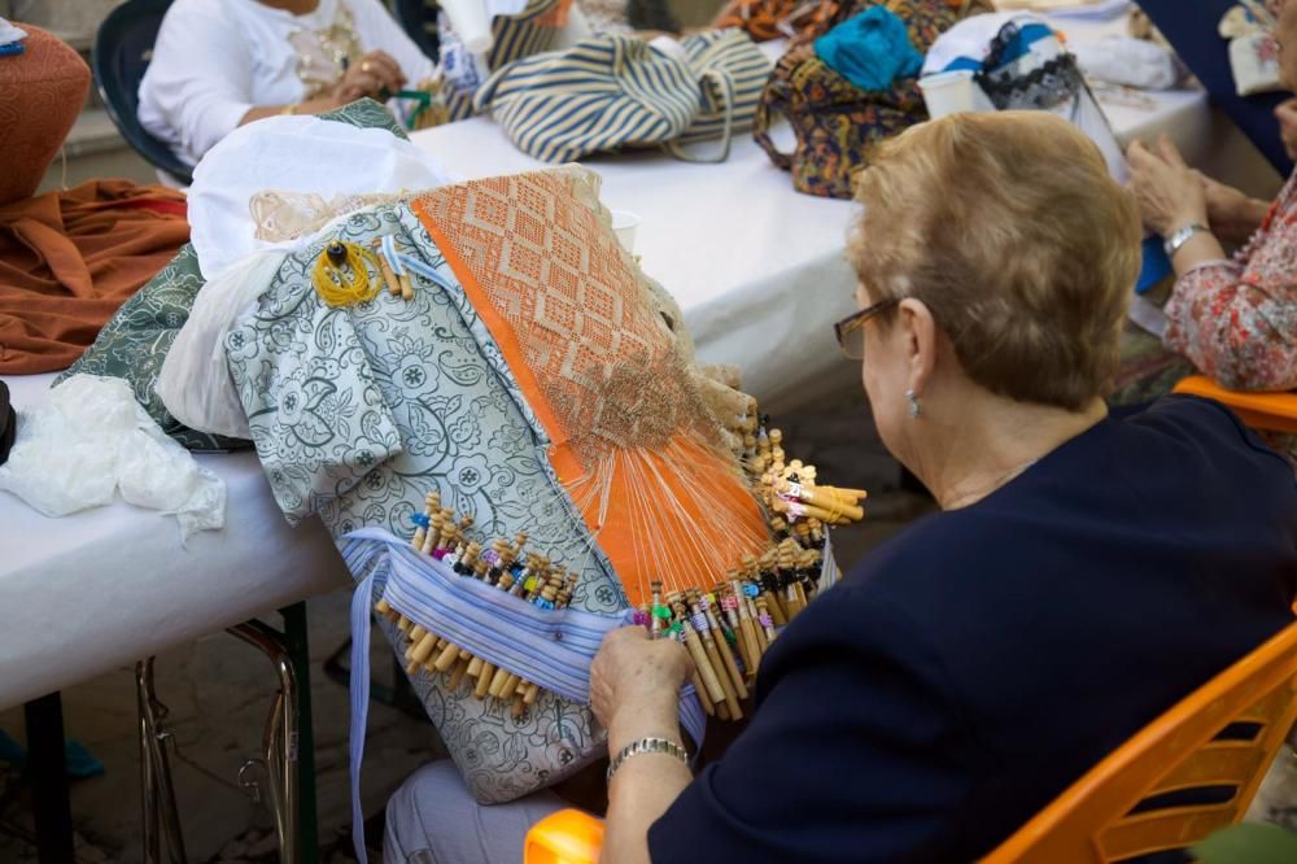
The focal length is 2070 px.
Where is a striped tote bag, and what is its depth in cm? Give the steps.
Location: (593, 99)
Endpoints: (476, 107), (699, 91)
Size in the image = √((699 − 476)² + (107 − 91)²) = 224 px
Real size ≈ 29.0 cm
Depth = focal length × real size / size in the image = 2070 × 29.0 / 224 = 268.0 cm
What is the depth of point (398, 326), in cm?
164.5
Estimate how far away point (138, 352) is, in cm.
178.9
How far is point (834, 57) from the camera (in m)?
2.535
